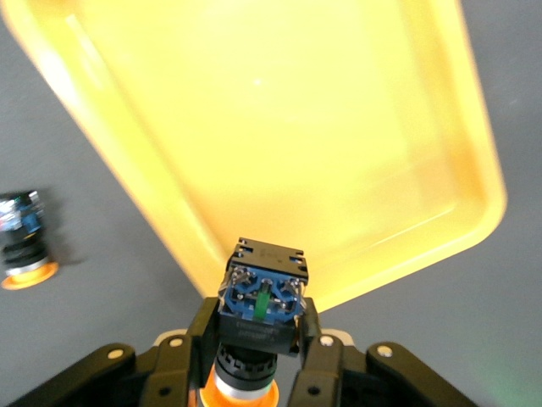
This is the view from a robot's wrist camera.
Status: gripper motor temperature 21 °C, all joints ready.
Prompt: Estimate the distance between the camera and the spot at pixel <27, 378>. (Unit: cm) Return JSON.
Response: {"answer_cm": 35.6}

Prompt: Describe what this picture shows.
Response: A black robot gripper holds a small part with a blue, black and orange body over a grey surface, next to a yellow tray and with a similar part lying off to the left.

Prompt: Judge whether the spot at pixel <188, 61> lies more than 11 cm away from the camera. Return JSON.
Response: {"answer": true}

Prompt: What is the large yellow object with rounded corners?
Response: a plastic tray

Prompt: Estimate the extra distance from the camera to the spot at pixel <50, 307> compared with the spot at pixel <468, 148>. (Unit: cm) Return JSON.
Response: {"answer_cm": 6.7}

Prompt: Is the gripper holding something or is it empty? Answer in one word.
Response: Holding

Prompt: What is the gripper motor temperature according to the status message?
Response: 21 °C

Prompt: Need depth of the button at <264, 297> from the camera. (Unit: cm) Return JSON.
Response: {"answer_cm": 13.6}

